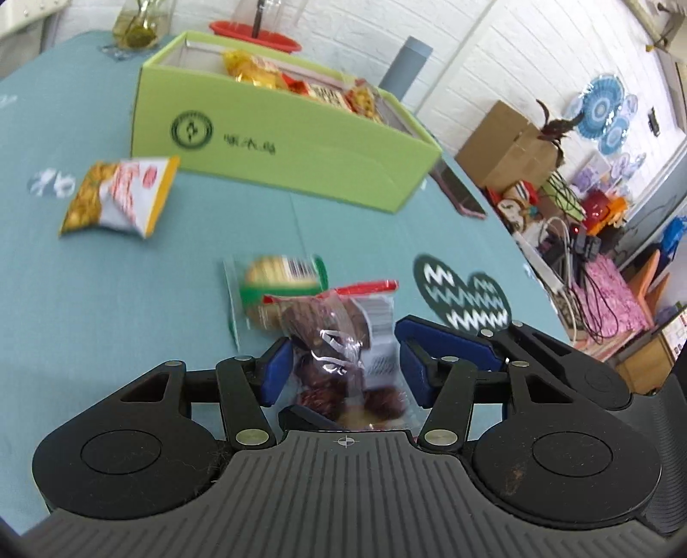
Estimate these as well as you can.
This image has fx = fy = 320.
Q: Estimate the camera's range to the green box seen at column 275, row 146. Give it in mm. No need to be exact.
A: roughly 249 millimetres
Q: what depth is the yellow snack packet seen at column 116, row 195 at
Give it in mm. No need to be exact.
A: roughly 154 millimetres
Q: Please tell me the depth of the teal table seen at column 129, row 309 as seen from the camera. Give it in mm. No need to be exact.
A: roughly 153 millimetres
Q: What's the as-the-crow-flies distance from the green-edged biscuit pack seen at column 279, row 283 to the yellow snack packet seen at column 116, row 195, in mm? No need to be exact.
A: roughly 120 millimetres
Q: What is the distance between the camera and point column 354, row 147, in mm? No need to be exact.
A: roughly 270 millimetres
